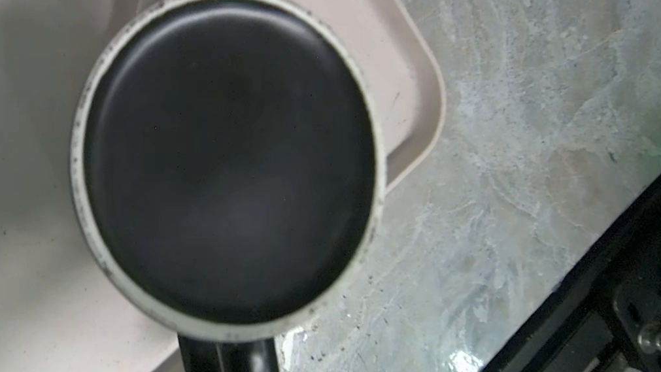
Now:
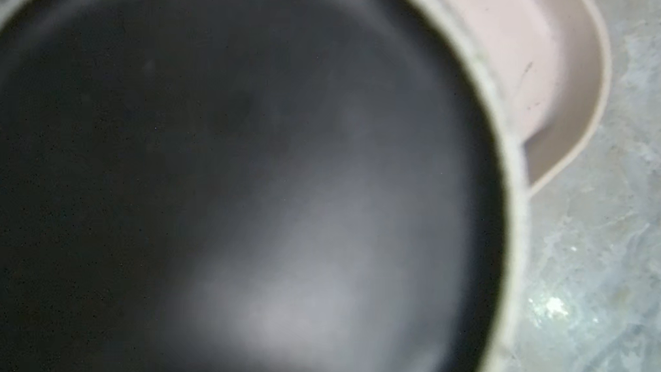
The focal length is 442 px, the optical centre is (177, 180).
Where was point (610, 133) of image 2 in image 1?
[453, 145]
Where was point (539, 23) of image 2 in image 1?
[402, 66]
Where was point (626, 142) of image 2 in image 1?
[463, 152]
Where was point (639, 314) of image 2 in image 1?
[483, 276]
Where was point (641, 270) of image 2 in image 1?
[481, 244]
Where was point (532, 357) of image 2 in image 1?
[413, 308]
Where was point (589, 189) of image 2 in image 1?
[442, 183]
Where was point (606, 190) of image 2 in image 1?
[453, 185]
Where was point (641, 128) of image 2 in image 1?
[472, 143]
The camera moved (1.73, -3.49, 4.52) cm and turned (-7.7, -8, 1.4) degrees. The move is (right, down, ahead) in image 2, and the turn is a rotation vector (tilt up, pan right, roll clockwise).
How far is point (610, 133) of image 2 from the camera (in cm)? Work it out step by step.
In image 1: (453, 145)
Lens distortion: small
Corrected for the turn = (453, 145) rotated by (7.7, 8, -1.4) degrees = (554, 68)
Disparity in y = 68 - 133 = -65 px
Pixels from centre = 68 - 180 = -112 px
Depth = (focal length × move down - pixels from centre × move ahead) / disparity = (442 × (-3.49) - (-112) × 4.52) / (-65) = (-1542.58 - (-506.24)) / (-65) = -1036.34 / (-65) = 15.9 cm
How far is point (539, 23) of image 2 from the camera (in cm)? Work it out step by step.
In image 1: (402, 66)
Lens distortion: small, but non-square pixels can throw off triangulation
Depth ≈ 15.2 cm
